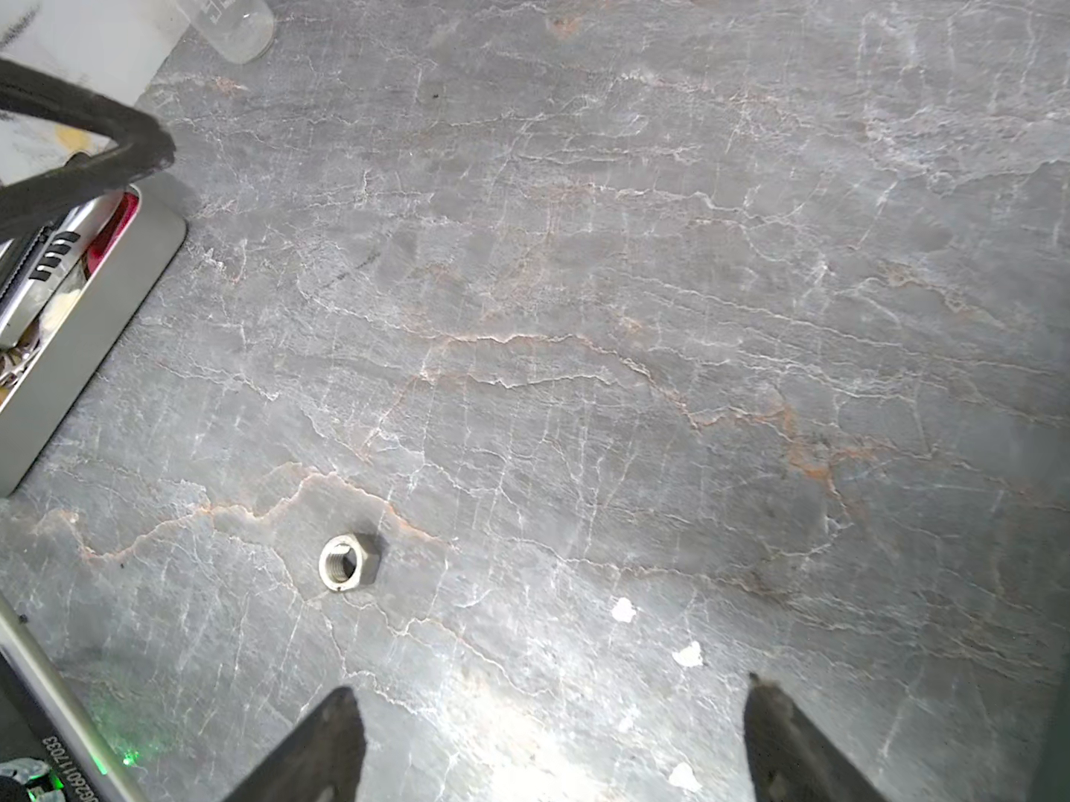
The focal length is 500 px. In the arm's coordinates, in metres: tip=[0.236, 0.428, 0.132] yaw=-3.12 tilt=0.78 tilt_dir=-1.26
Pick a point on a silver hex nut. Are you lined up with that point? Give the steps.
Silver hex nut: at (347, 561)
Where the gripper would land, going straight down: (625, 650)
Offset right in the picture: about -0.133 m
Offset up in the picture: about 0.033 m
Picture right, in the arm's axes = (cos(yaw), sin(yaw)) = (cos(-3.12), sin(-3.12)) = (-1.000, -0.022)
Picture up, in the arm's axes = (-sin(yaw), cos(yaw)) = (0.022, -1.000)
Move = offset right * picture right + offset up * picture up = -0.133 * (-1.000, -0.022) + 0.033 * (0.022, -1.000) = (0.134, -0.030) m
New position = tip + move = (0.236, 0.428) + (0.134, -0.030) = (0.370, 0.398) m
Distance to move = sqrt(0.134^2 + (-0.030)^2) = 0.137 m
Lined up (within 0.02 m)? 0.137 >= 0.02, so no
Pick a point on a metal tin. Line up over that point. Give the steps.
Metal tin: at (44, 334)
Where the gripper would land, going straight down: (625, 650)
Offset right in the picture: about -0.355 m
Offset up in the picture: about 0.162 m
Picture right, in the arm's axes = (cos(yaw), sin(yaw)) = (cos(-3.12), sin(-3.12)) = (-1.000, -0.022)
Picture up, in the arm's axes = (-sin(yaw), cos(yaw)) = (0.022, -1.000)
Move = offset right * picture right + offset up * picture up = -0.355 * (-1.000, -0.022) + 0.162 * (0.022, -1.000) = (0.359, -0.154) m
New position = tip + move = (0.236, 0.428) + (0.359, -0.154) = (0.595, 0.274) m
Distance to move = sqrt(0.359^2 + (-0.154)^2) = 0.391 m
Lined up to begin with (within 0.02 m)? 0.391 >= 0.02, so no
